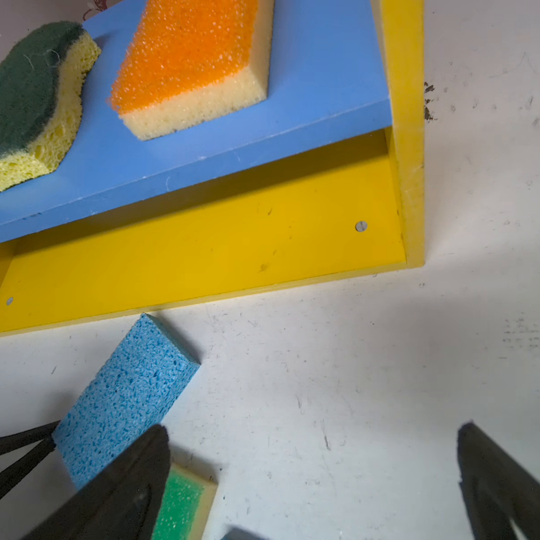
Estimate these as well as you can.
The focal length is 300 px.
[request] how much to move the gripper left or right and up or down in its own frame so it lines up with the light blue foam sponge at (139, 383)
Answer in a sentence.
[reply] The in-plane displacement from the gripper axis to the light blue foam sponge at (139, 383) amounts to 5.6 in left and 4.3 in down.
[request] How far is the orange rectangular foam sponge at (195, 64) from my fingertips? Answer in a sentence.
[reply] The orange rectangular foam sponge at (195, 64) lies roughly 5.4 in from the fingertips.
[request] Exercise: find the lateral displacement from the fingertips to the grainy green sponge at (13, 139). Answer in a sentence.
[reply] To line the gripper up with the grainy green sponge at (13, 139), it needs to move 6.0 in left.
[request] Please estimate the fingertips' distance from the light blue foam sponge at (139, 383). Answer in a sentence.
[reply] The separation between the fingertips and the light blue foam sponge at (139, 383) measures 8.6 in.
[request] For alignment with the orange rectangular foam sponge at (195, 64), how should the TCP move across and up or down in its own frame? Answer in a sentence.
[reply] The sideways and vertical offset from the gripper's axis to the orange rectangular foam sponge at (195, 64) is 1.8 in left and 3.9 in up.
